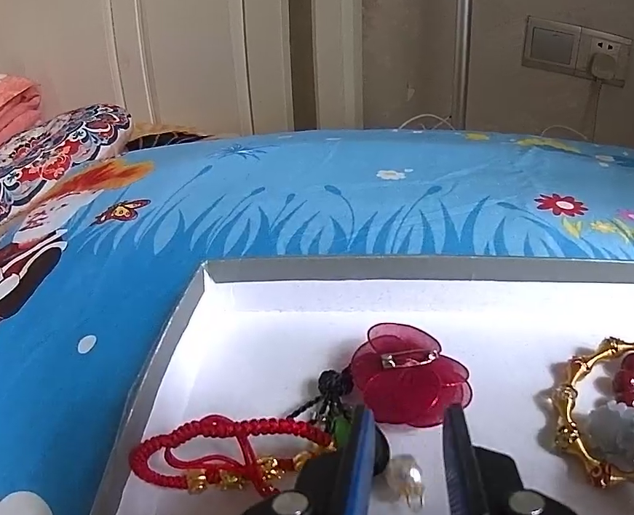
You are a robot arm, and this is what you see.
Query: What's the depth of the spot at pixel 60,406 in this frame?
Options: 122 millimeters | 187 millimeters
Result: 187 millimeters
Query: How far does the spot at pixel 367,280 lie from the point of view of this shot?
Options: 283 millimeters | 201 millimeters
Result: 201 millimeters
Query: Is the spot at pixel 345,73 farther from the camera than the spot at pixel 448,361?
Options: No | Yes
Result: Yes
